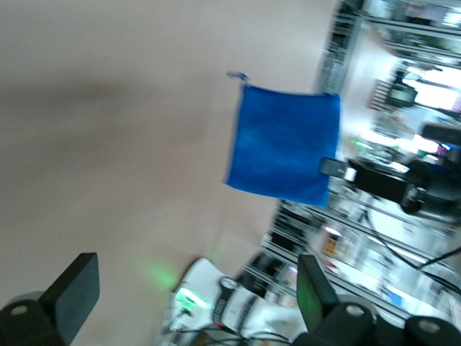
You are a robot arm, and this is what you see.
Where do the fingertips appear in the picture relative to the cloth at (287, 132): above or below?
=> The fingertips appear below the cloth at (287, 132) in the picture.
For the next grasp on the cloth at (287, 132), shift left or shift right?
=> Hmm, right.
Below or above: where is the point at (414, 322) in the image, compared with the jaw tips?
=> In the image, the point at (414, 322) is below the jaw tips.
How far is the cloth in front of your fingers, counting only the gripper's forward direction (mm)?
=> 288 mm along the approach axis.
